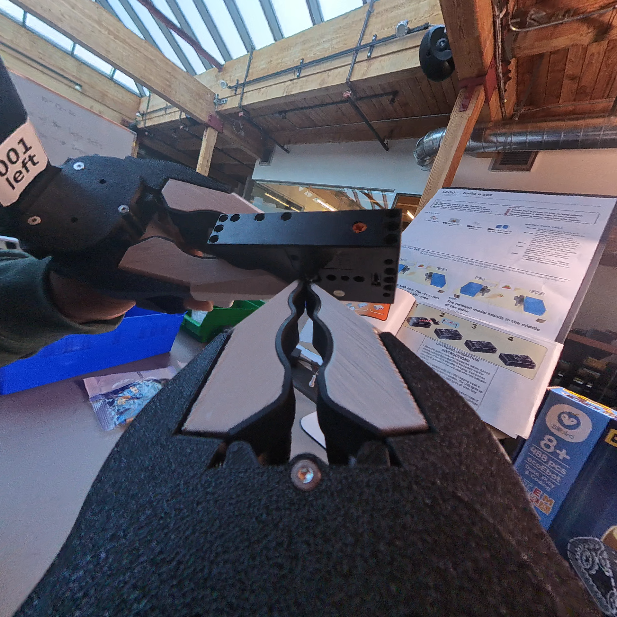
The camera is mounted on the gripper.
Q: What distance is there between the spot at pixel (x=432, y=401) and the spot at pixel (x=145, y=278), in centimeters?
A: Close to 14.9 centimeters.
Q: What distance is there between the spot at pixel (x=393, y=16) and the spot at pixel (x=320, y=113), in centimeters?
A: Close to 183.6 centimeters.
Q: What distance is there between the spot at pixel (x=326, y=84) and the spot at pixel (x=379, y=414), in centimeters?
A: Close to 447.3 centimeters.
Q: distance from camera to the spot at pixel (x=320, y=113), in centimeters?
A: It's roughly 452.0 centimeters from the lens.
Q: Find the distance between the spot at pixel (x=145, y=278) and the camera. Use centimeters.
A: 14.2 centimeters, roughly.
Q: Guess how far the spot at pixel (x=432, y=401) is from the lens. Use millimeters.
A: 71 millimeters or so.
